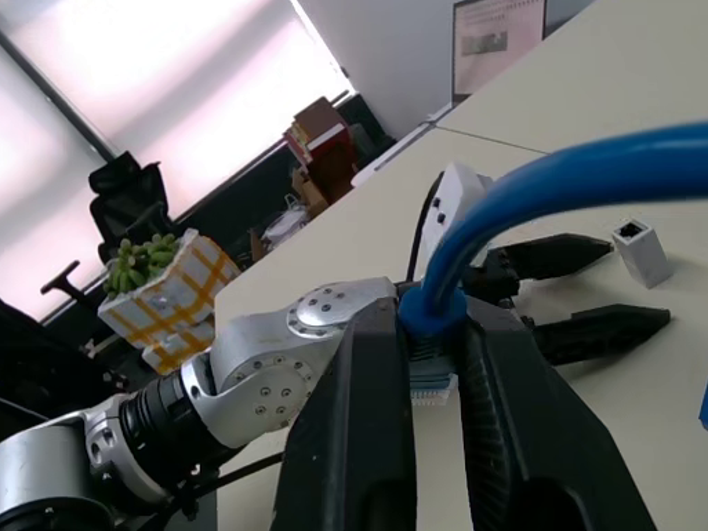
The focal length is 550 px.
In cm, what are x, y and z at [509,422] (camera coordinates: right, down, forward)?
(1.8, 1.8, 6.3)

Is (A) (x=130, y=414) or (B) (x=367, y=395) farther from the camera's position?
(A) (x=130, y=414)

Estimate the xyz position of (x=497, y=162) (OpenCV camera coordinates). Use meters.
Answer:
(0.147, -0.106, 0.555)

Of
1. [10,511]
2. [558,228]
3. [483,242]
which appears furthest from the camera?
[558,228]

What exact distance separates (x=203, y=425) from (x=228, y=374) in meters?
0.035

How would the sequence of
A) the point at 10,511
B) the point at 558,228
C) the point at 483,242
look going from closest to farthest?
the point at 483,242 < the point at 10,511 < the point at 558,228

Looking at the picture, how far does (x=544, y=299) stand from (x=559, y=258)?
29 millimetres

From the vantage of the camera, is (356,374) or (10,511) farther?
(10,511)

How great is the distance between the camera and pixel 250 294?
2.319 ft

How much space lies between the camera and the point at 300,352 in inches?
10.90

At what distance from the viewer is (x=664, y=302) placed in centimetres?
28.8

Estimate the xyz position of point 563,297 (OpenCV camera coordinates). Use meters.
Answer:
(0.130, 0.020, 0.334)

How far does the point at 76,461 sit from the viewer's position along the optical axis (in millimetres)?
282

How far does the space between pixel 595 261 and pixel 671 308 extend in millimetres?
65

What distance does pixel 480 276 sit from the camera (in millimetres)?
296

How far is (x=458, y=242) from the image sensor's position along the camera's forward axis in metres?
0.067

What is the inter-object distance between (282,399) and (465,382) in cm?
21.7

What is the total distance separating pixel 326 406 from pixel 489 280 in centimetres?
23.7

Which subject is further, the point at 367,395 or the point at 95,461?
the point at 95,461

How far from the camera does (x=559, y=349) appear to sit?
26.8cm

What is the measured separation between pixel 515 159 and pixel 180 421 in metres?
0.401

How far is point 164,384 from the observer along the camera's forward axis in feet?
0.976

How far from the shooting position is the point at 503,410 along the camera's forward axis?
6.5 centimetres
